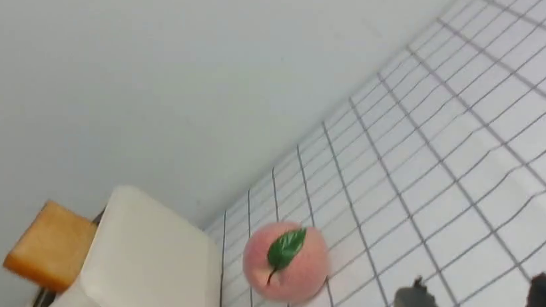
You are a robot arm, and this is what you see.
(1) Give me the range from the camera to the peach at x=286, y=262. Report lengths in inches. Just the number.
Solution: 19.3
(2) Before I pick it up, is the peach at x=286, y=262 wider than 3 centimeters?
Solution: yes
